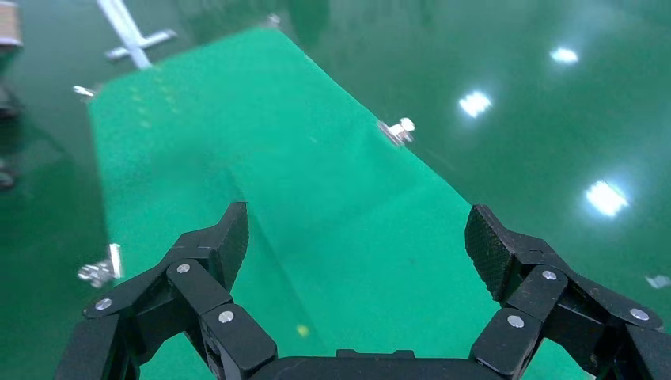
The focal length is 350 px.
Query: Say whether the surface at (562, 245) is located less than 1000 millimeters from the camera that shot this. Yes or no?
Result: yes
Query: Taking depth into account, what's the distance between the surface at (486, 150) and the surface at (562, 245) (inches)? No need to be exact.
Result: Close to 9 inches.
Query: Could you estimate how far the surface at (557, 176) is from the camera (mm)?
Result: That's 609 millimeters.
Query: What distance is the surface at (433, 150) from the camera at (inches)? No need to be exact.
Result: 27 inches, roughly.
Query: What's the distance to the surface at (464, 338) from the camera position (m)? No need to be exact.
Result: The camera is 0.48 meters from the surface at (464, 338).
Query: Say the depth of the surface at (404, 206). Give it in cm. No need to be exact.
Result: 62 centimeters or so.
